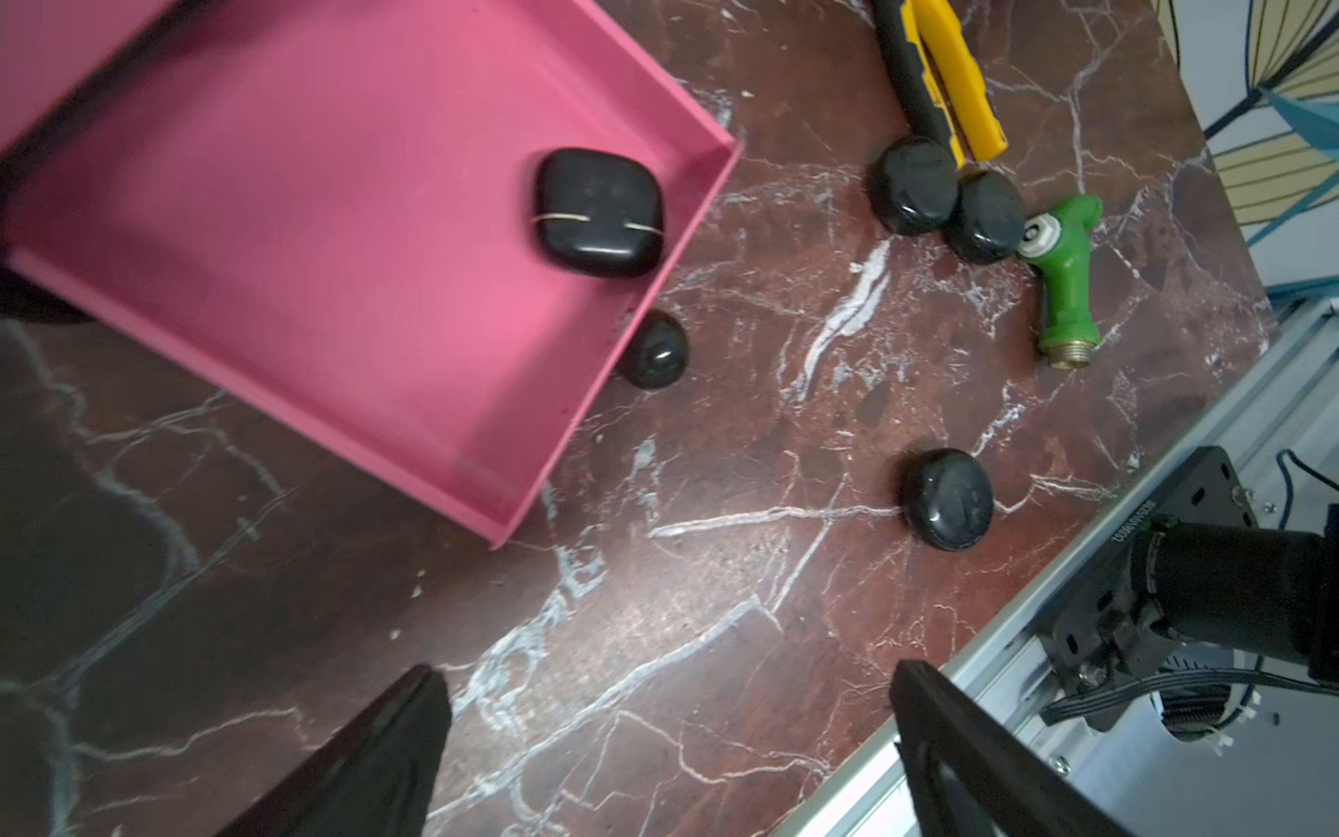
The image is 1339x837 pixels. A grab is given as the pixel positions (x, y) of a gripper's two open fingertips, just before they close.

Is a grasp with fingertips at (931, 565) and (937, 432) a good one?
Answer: Yes

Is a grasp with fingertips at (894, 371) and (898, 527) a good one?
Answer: No

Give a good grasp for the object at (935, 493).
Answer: [[935, 568], [937, 429]]

